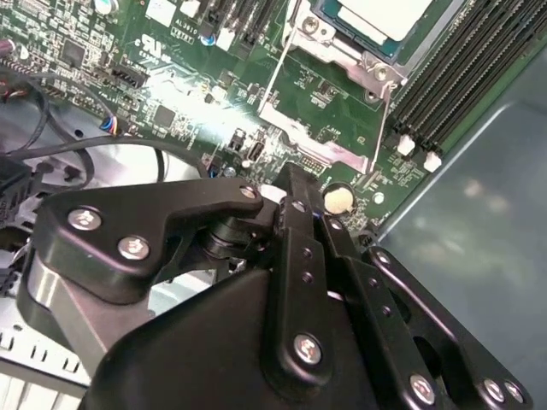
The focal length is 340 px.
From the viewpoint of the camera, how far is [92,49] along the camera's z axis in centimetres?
18.9

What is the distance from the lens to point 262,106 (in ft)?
0.66

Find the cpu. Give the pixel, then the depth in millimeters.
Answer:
[376,15], 169 millimeters

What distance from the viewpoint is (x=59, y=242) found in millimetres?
64

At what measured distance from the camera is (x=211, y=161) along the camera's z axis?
22.1cm

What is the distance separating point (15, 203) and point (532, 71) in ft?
0.92

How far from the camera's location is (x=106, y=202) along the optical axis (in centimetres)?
7.7

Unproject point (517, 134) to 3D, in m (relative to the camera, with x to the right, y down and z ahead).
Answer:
(0.127, -0.036, 0.173)

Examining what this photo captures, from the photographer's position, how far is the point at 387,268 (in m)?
0.11

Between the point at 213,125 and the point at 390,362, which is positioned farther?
the point at 213,125

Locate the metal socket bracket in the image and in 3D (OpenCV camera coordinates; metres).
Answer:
(318, 148), at (0.029, -0.035, 0.214)

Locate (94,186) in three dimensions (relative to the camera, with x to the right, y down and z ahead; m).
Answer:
(-0.133, -0.012, 0.251)

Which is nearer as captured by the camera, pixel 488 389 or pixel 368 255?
pixel 488 389

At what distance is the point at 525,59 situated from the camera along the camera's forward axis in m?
0.18

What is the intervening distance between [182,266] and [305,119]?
135mm

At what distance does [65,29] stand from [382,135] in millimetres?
191

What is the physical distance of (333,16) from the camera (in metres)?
0.17

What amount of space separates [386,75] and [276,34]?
0.06 metres

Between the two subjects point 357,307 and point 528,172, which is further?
point 528,172
